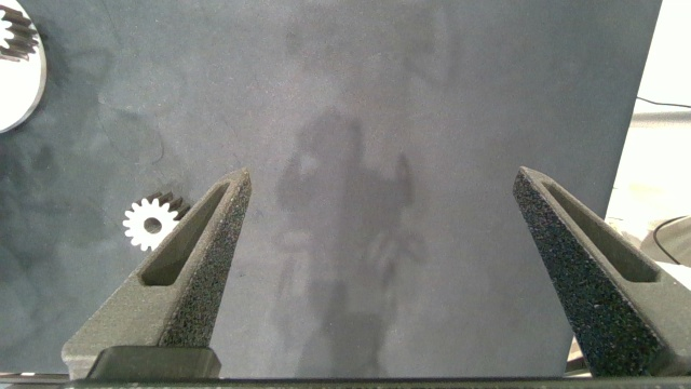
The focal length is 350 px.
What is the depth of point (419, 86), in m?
0.33
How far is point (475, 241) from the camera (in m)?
0.37
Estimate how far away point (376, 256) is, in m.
0.36
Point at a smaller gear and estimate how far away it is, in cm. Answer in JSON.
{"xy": [154, 215], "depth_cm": 30.9}
